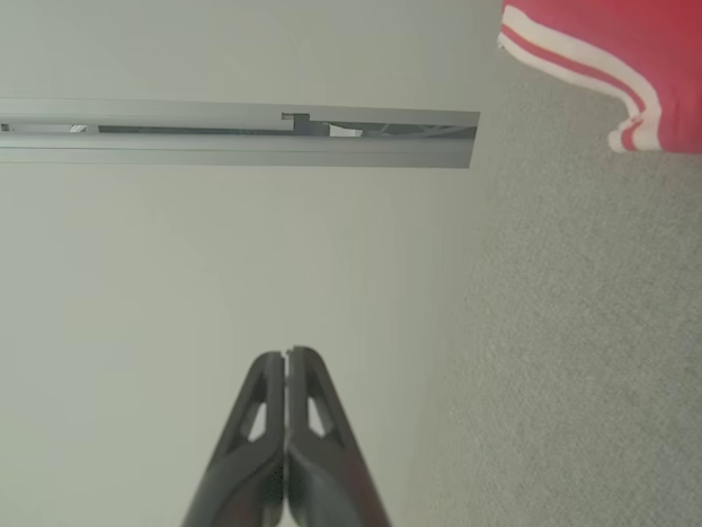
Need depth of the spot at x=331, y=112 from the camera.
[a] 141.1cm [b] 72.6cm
[b] 72.6cm
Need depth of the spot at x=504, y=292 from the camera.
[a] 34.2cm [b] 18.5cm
[a] 34.2cm
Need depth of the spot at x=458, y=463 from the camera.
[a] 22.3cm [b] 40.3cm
[b] 40.3cm
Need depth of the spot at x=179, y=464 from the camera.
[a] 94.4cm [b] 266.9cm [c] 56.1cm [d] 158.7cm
[a] 94.4cm
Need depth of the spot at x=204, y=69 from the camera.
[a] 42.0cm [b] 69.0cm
[b] 69.0cm
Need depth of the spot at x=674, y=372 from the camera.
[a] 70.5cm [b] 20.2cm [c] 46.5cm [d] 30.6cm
[b] 20.2cm
